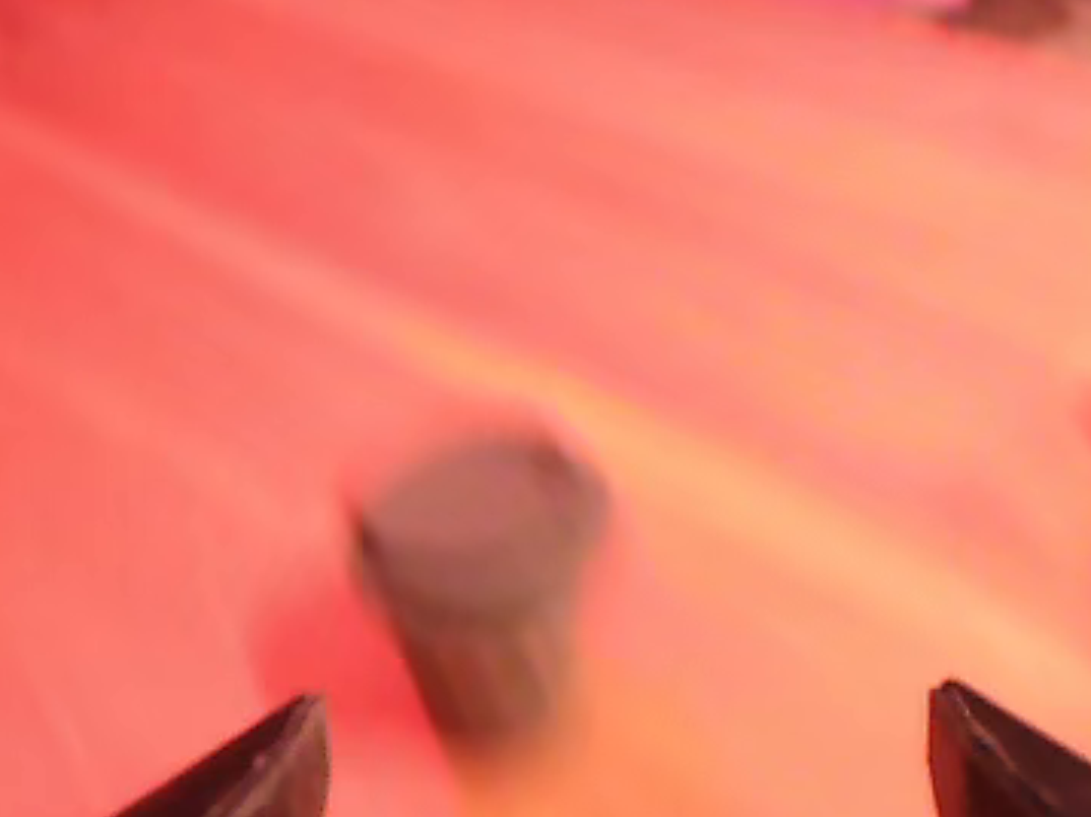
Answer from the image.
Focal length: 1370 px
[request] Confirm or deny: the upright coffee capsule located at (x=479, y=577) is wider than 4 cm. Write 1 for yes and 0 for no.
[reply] 0
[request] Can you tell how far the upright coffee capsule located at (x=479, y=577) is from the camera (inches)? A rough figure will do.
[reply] 7 in.
